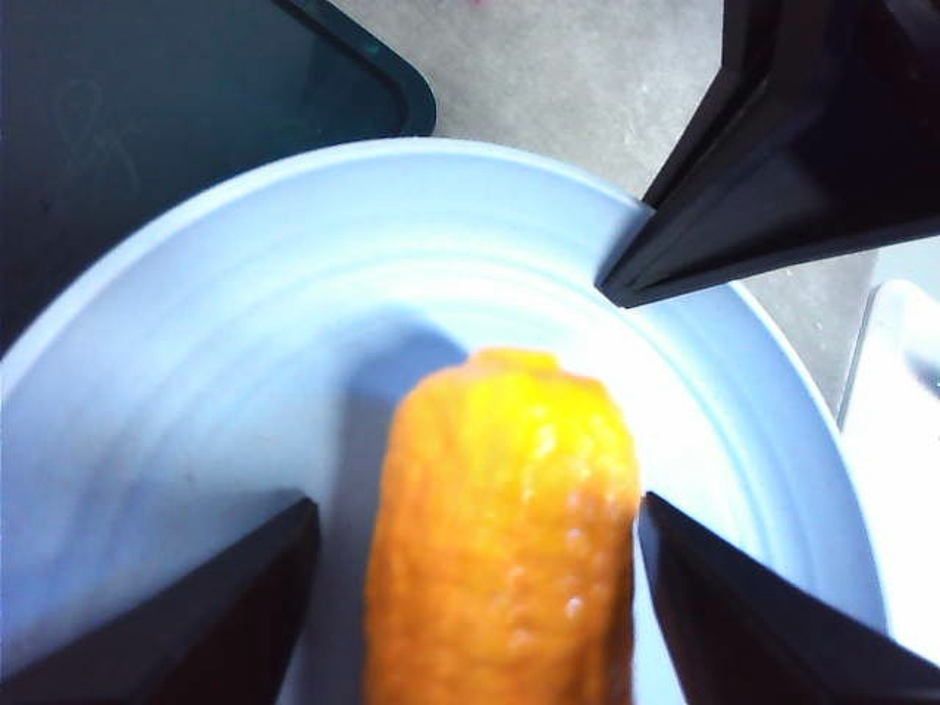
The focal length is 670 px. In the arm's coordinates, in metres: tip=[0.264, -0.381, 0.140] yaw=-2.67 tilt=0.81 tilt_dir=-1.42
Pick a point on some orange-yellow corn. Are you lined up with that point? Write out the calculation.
Orange-yellow corn: pixel (500, 545)
Where the gripper would land if lowered vertically: (486, 513)
Offset right in the image ≈ -0.005 m (measured in the arm's xy plane; from this camera angle, the point appears right of the landing spot)
Offset up in the image ≈ -0.008 m
Image right, in the arm's axes = (cos(yaw), sin(yaw)) = (cos(-2.67), sin(-2.67)) = (-0.891, -0.454)
Image up, in the arm's axes = (-sin(yaw), cos(yaw)) = (0.454, -0.891)
Move = offset right × image right + offset up × image up = -0.005 × (-0.891, -0.454) + (-0.008) × (0.454, -0.891) = (0.001, 0.009) m
Target = tip + move = (0.264, -0.381) + (0.001, 0.009) = (0.265, -0.372) m
Length of the move = √(0.001² + 0.009²) = 0.009 m
Lined up (within 0.02 m)? 0.009 < 0.02, so yes
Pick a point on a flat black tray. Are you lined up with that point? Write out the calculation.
Flat black tray: pixel (149, 119)
Where the gripper would land if lowered vertically: (486, 513)
Offset right in the image ≈ -0.095 m
Offset up in the image ≈ 0.153 m
Image right, in the arm's axes = (cos(yaw), sin(yaw)) = (cos(-2.67), sin(-2.67)) = (-0.891, -0.454)
Image up, in the arm's axes = (-sin(yaw), cos(yaw)) = (0.454, -0.891)
Move = offset right × image right + offset up × image up = -0.095 × (-0.891, -0.454) + 0.153 × (0.454, -0.891) = (0.154, -0.093) m
Target = tip + move = (0.264, -0.381) + (0.154, -0.093) = (0.418, -0.474) m
Length of the move = √(0.154² + (-0.093)²) = 0.180 m
Lined up (within 0.02 m)? 0.180 ≥ 0.02, so no
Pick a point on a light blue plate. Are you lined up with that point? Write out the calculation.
Light blue plate: pixel (193, 369)
Where the gripper would land if lowered vertically: (486, 513)
Offset right in the image ≈ -0.054 m
Offset up in the image ≈ 0.023 m
Image right, in the arm's axes = (cos(yaw), sin(yaw)) = (cos(-2.67), sin(-2.67)) = (-0.891, -0.454)
Image up, in the arm's axes = (-sin(yaw), cos(yaw)) = (0.454, -0.891)
Move = offset right × image right + offset up × image up = -0.054 × (-0.891, -0.454) + 0.023 × (0.454, -0.891) = (0.059, 0.004) m
Target = tip + move = (0.264, -0.381) + (0.059, 0.004) = (0.323, -0.377) m
Length of the move = √(0.059² + 0.004²) = 0.059 m
Lined up (within 0.02 m)? 0.059 ≥ 0.02, so no
